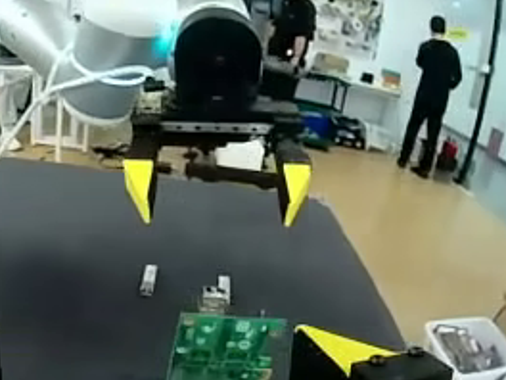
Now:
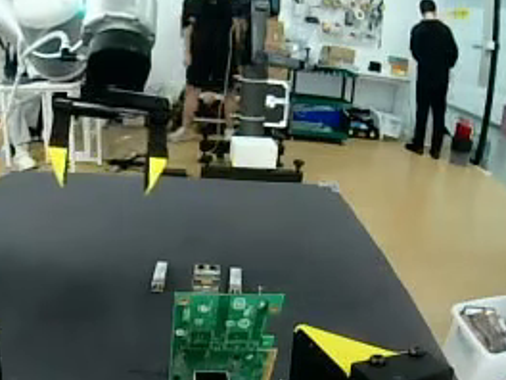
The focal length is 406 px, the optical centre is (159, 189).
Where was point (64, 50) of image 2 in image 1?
moved
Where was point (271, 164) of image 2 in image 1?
[256, 165]
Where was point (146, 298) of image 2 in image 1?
[136, 301]
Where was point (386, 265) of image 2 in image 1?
[370, 285]
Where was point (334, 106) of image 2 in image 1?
[323, 113]
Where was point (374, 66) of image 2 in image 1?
[367, 77]
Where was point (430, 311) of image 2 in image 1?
[406, 327]
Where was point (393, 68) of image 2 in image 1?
[386, 81]
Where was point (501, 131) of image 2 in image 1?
[487, 153]
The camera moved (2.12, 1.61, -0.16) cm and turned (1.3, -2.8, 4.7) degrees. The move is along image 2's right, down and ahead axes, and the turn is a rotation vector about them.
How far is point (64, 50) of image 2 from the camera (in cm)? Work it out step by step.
In image 1: it moved, so can't triangulate
Estimated depth ≈ 47.5 cm
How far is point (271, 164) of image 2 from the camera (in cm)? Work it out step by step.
In image 1: (256, 165)
Lens distortion: small
With the camera's turn undone = (256, 165) rotated by (-1.3, 2.8, -4.7) degrees = (275, 165)
Shift in x = 275 − 271 = 4 px, too small to triangulate
Estimated depth ≈ 257.4 cm
